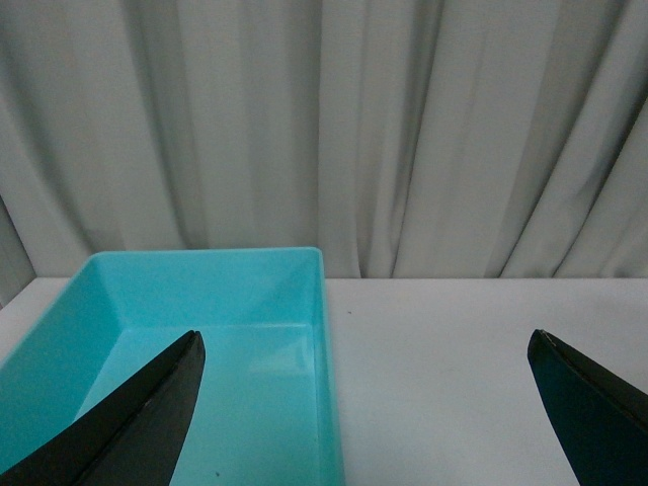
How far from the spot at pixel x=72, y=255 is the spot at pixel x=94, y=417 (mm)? Estimated: 553 mm.
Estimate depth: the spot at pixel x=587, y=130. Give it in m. The spot at pixel x=587, y=130 sits about 0.444 m away.
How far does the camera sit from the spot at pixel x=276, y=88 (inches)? The spot at pixel x=276, y=88 sits about 16.7 in away.
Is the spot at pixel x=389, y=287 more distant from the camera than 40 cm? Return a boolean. True
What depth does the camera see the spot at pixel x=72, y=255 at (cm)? The depth is 53.6 cm.
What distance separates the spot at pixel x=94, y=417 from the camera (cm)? Estimated at 6.9 cm.
